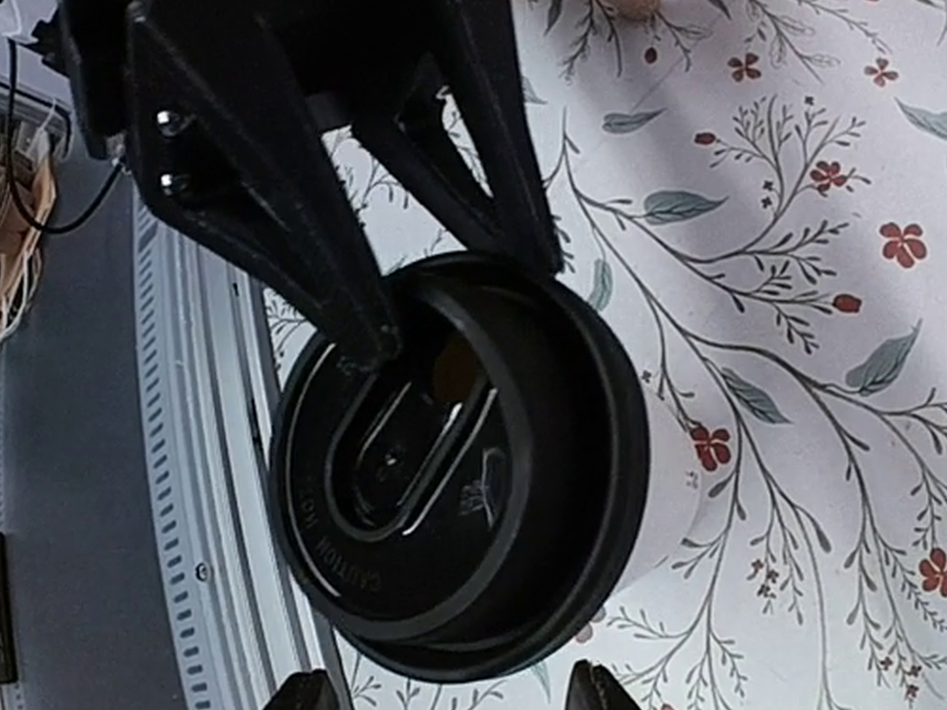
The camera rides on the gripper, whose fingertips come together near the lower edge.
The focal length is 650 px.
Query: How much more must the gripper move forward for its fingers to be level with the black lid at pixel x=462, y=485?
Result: About 2.8 centimeters, forward only.
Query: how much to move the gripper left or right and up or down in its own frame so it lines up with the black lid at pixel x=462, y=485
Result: Move the gripper 0.3 centimeters to the right and 2.2 centimeters up.
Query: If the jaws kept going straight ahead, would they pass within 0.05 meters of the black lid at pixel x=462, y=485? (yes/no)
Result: yes
